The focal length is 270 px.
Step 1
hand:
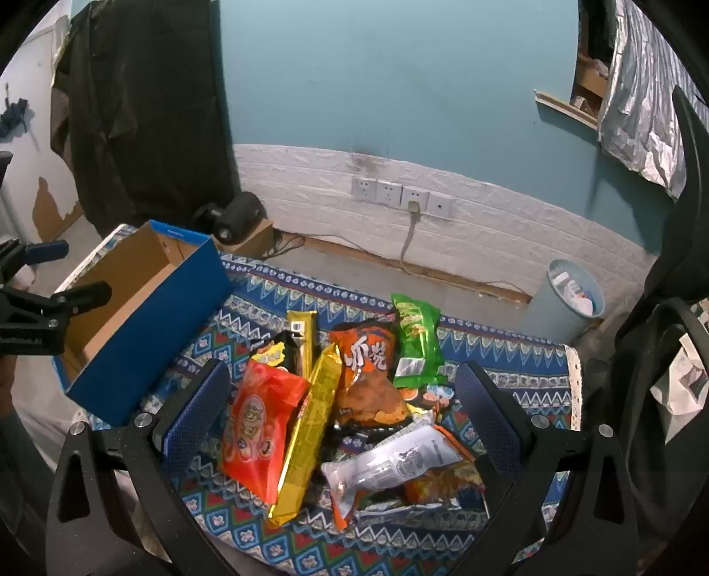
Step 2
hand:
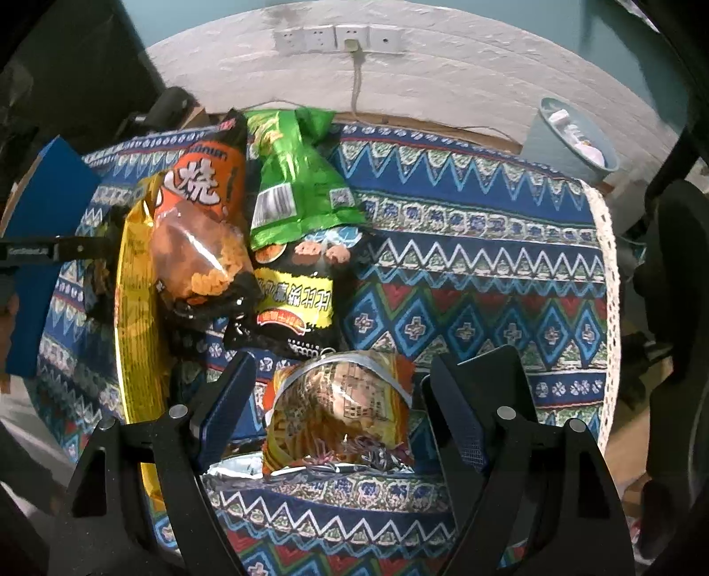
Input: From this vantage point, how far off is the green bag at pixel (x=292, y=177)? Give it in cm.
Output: The green bag at pixel (x=292, y=177) sits 16.3 centimetres from the camera.
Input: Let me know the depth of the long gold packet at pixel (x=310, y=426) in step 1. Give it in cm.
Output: Along the camera's viewing axis, the long gold packet at pixel (x=310, y=426) in step 1 is 25.3 centimetres out.
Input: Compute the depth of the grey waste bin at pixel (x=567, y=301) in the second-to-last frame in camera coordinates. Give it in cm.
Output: The camera is separated from the grey waste bin at pixel (x=567, y=301) in the second-to-last frame by 55.7 centimetres.
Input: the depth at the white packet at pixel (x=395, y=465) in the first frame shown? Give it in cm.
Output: By my estimate, the white packet at pixel (x=395, y=465) in the first frame shown is 20.3 centimetres from the camera.
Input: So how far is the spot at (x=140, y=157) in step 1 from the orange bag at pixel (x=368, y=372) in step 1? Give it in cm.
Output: The segment joining the spot at (x=140, y=157) in step 1 and the orange bag at pixel (x=368, y=372) in step 1 has a length of 83.8 centimetres.
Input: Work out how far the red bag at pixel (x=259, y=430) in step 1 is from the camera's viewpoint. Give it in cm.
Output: The distance from the camera to the red bag at pixel (x=259, y=430) in step 1 is 23.7 centimetres.
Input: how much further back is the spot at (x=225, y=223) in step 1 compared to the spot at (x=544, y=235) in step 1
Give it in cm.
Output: The depth of the spot at (x=225, y=223) in step 1 minus the depth of the spot at (x=544, y=235) in step 1 comes out to 20.7 centimetres.
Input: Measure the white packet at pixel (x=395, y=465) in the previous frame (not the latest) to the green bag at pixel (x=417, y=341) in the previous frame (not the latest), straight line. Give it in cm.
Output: The straight-line distance between the white packet at pixel (x=395, y=465) in the previous frame (not the latest) and the green bag at pixel (x=417, y=341) in the previous frame (not the latest) is 16.2 centimetres.
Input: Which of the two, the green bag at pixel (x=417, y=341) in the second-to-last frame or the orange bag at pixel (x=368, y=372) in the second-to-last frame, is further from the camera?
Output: Of the two, the green bag at pixel (x=417, y=341) in the second-to-last frame and the orange bag at pixel (x=368, y=372) in the second-to-last frame, the farther is the green bag.
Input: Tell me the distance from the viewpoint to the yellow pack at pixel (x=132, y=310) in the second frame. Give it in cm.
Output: The z-distance from the camera to the yellow pack at pixel (x=132, y=310) in the second frame is 14.1 centimetres.
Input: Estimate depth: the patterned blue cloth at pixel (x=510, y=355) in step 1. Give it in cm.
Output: From the lens, the patterned blue cloth at pixel (x=510, y=355) in step 1 is about 35.0 centimetres away.
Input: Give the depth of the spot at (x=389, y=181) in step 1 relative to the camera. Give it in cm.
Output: Along the camera's viewing axis, the spot at (x=389, y=181) in step 1 is 82.3 centimetres out.
